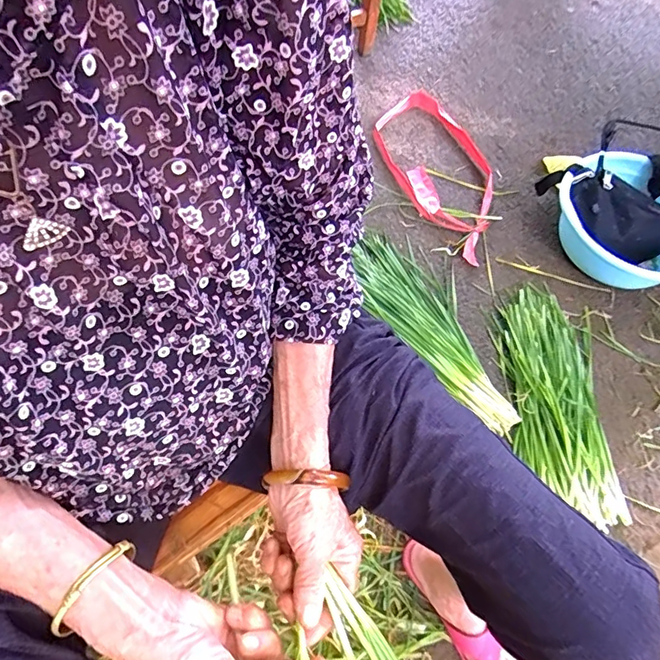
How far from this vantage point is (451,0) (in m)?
1.549

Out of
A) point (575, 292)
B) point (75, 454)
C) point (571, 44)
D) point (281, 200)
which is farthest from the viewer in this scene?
point (571, 44)

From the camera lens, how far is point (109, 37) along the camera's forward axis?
0.560 feet

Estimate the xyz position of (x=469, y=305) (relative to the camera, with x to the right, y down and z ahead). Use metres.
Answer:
(0.274, -0.048, 0.935)

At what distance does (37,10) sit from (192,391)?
0.691ft

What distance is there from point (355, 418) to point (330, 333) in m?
0.068

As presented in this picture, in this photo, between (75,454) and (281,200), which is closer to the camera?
(75,454)

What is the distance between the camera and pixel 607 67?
1412 mm

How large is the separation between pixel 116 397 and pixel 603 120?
1.379 meters

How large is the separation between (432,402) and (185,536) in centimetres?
24.1

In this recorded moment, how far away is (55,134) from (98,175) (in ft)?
0.070

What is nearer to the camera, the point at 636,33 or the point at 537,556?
the point at 537,556

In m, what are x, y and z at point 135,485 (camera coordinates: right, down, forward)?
(-0.136, 0.108, 0.333)

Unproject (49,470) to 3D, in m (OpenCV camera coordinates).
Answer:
(-0.181, 0.091, 0.307)

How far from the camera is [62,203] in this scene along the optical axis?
8.18 inches

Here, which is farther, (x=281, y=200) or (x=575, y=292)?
(x=575, y=292)

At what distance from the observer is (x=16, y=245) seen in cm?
20.9

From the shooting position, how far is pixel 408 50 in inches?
54.54

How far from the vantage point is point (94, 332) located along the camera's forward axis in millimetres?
256

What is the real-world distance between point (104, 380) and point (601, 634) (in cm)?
33.6

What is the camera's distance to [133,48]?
6.88 inches

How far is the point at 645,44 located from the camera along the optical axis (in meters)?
1.453

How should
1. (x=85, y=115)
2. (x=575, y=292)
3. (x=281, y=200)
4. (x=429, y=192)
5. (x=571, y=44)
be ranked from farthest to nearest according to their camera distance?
(x=571, y=44)
(x=429, y=192)
(x=575, y=292)
(x=281, y=200)
(x=85, y=115)
